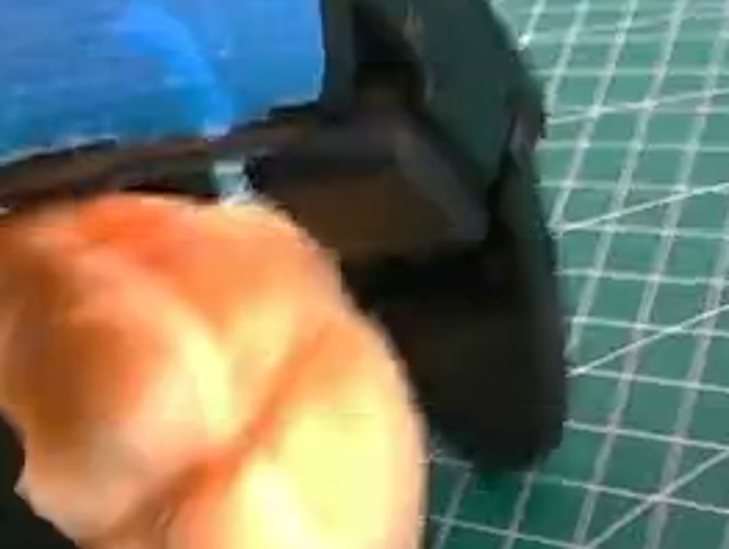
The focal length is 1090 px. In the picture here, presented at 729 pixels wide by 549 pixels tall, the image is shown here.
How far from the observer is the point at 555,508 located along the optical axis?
15.3cm

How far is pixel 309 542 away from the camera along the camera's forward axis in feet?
0.39

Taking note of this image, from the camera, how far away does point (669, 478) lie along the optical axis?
15.1 centimetres

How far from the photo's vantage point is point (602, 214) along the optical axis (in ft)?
0.61

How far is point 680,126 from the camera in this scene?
19.3 cm

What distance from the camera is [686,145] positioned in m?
0.19
